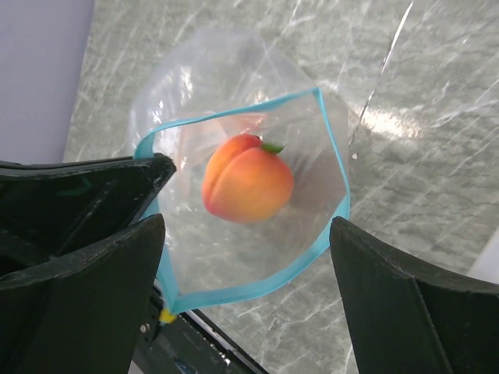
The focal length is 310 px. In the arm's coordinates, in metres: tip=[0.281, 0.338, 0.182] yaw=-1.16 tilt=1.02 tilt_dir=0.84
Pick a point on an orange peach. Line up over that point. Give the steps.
Orange peach: pixel (248, 182)
Going straight down, the gripper lands at: (350, 207)
Error right in the picture ≈ -0.049 m
Error up in the picture ≈ 0.022 m
Picture right, in the arm's axes = (cos(yaw), sin(yaw)) = (cos(-1.16), sin(-1.16)) = (0.399, -0.917)
Picture up, in the arm's axes = (-sin(yaw), cos(yaw)) = (0.917, 0.399)
Move = error right · picture right + error up · picture up = -0.049 · (0.399, -0.917) + 0.022 · (0.917, 0.399) = (0.001, 0.054) m
New position = tip + move = (0.281, 0.338) + (0.001, 0.054) = (0.282, 0.392) m
Length of the move = √(0.001² + 0.054²) = 0.054 m
Lined up before moving (within 0.02 m)? 0.054 ≥ 0.02, so no
